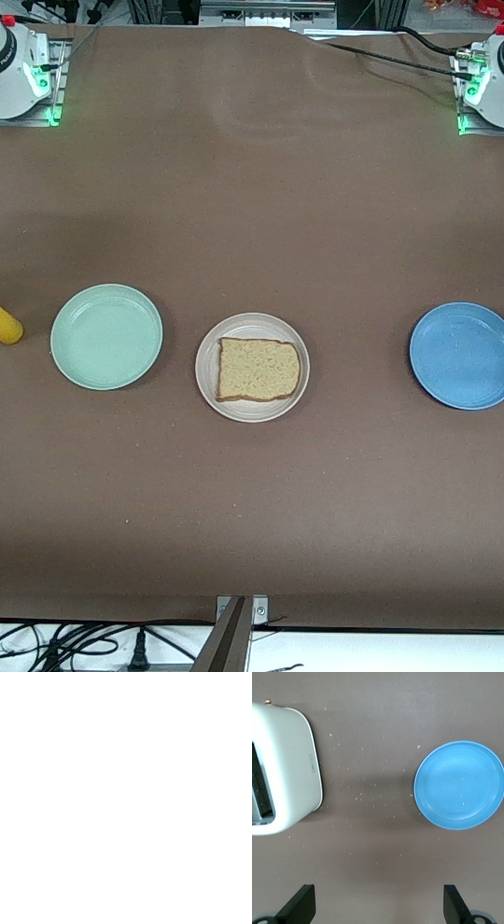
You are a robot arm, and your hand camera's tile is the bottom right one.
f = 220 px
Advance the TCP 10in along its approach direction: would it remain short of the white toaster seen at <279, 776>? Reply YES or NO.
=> NO
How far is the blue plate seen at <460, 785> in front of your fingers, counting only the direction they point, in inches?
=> Around 13.3in to go.
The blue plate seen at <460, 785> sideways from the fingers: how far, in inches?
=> About 6.3in to the right.
